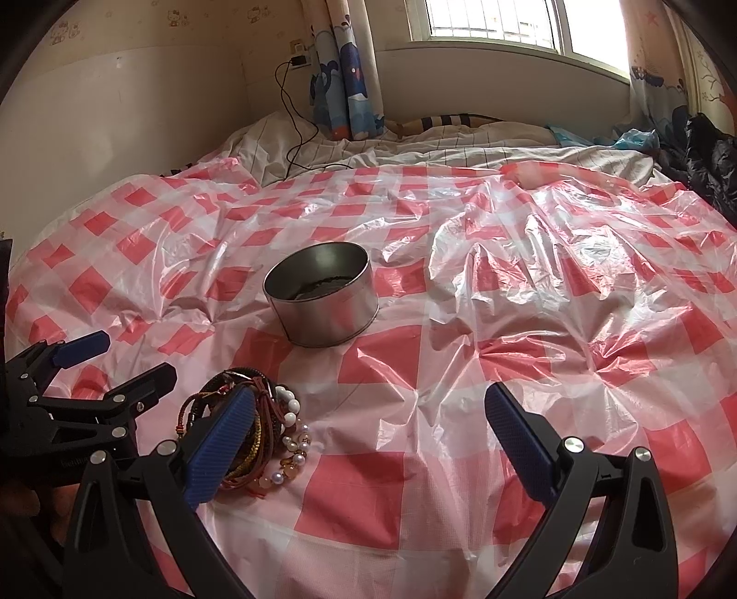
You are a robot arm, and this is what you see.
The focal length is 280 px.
Do you have the plastic sheet in sight? Write 1 for yes and 0 for no. 1
how far away is pixel (554, 336) from the camera in this shot
I need it in mm. Answer in a sentence. Looking through the camera, pixel (554, 336) is about 201 mm away.
